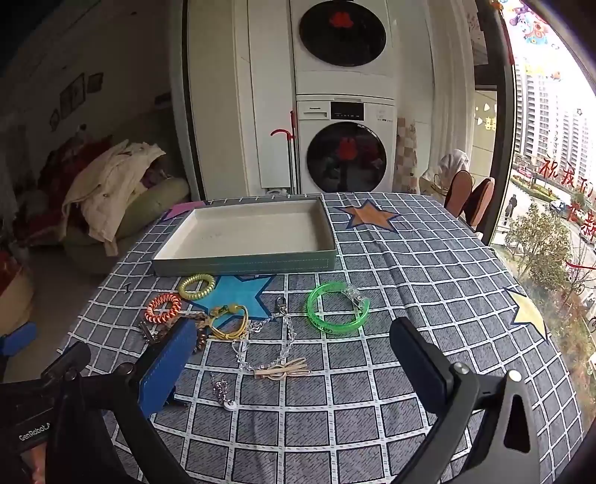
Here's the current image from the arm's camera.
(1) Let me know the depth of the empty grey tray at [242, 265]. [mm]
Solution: The estimated depth of the empty grey tray at [242, 265] from the camera is 325 millimetres.
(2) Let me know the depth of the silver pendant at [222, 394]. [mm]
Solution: The estimated depth of the silver pendant at [222, 394] from the camera is 185 millimetres.
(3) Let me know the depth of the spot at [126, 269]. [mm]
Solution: The estimated depth of the spot at [126, 269] from the camera is 371 millimetres.
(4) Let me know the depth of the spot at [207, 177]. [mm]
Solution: The estimated depth of the spot at [207, 177] from the camera is 1158 millimetres.
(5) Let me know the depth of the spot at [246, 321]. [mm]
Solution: The estimated depth of the spot at [246, 321] from the camera is 255 millimetres.
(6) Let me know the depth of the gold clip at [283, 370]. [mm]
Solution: The estimated depth of the gold clip at [283, 370] from the camera is 206 millimetres.
